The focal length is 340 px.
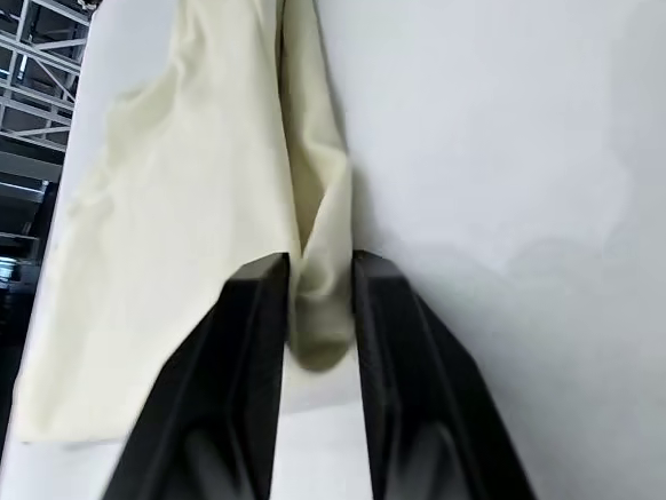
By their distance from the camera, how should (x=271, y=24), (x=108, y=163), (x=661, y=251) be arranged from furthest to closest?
(x=108, y=163) → (x=271, y=24) → (x=661, y=251)

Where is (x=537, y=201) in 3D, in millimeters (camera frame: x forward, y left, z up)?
(73, -44, 10)

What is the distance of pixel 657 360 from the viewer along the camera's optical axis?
5.9 centimetres

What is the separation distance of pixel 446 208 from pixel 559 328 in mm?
36

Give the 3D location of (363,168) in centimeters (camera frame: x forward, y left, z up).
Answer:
(10.4, -0.9, 2.4)

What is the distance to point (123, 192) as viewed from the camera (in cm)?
23.9

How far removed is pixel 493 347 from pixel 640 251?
3.2cm

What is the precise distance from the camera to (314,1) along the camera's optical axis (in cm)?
14.3

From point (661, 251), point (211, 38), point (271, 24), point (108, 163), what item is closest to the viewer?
point (661, 251)

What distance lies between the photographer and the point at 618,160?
0.065 metres

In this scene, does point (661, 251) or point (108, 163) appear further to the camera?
point (108, 163)

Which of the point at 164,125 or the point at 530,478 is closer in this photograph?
the point at 530,478

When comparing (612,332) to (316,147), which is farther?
(316,147)

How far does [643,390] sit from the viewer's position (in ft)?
0.195

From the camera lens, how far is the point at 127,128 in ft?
0.831

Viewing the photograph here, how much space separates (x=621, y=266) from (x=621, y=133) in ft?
0.084

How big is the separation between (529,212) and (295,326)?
0.198ft

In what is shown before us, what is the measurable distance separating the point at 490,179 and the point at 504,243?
1.6 centimetres

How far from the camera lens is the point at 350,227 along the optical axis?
101mm

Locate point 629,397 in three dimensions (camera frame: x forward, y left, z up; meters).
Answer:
(0.060, -0.054, -0.027)

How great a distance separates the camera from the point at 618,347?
6.2 centimetres

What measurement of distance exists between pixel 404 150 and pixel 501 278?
1.74 inches

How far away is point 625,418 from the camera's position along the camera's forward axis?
0.060 metres
